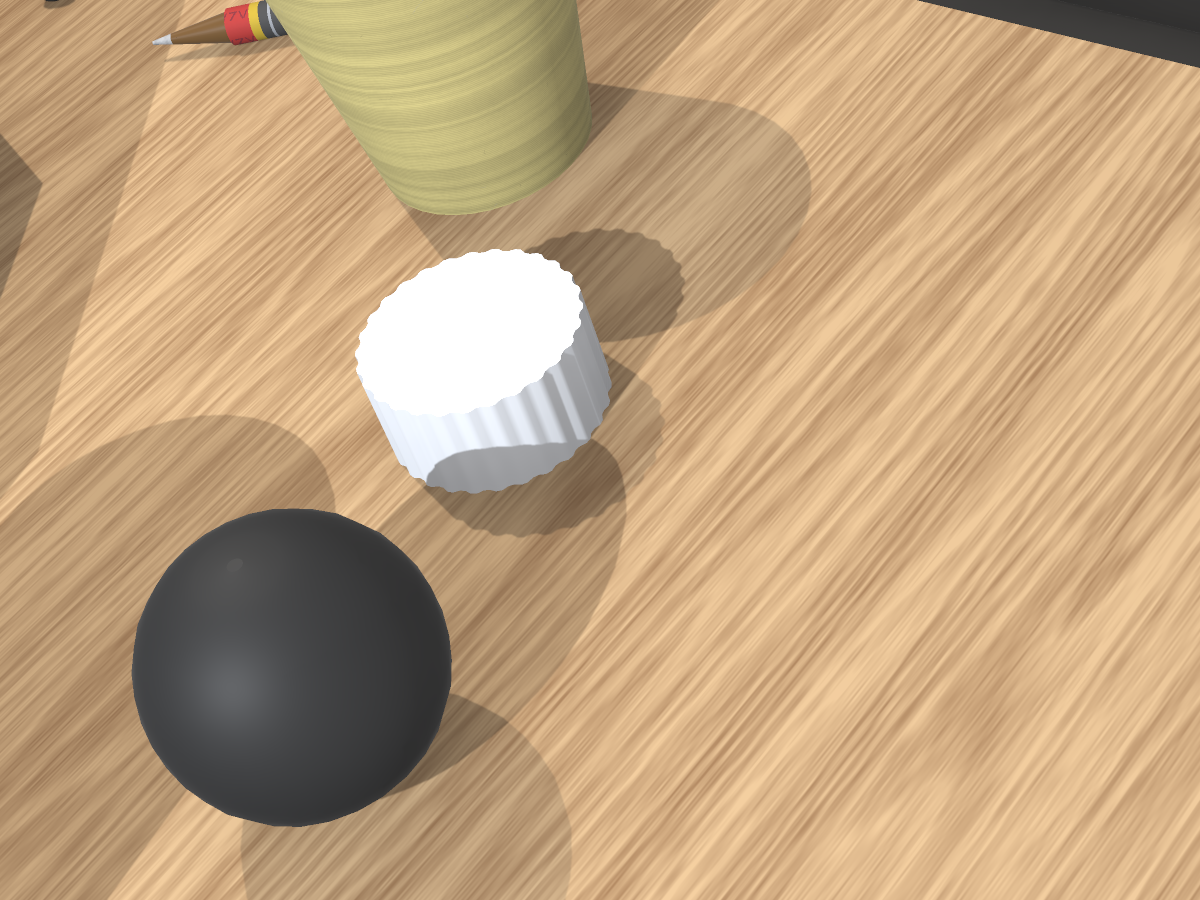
Give me the depth of the cap at <484, 370>. In meters, please.
Answer:
0.441 m
Depth of the point at <155, 116> from the viewer (meters)?
Answer:
0.580 m
Please tell me the depth of the point at <526, 250> as seen from the camera. In meters, please.
Answer:
0.501 m
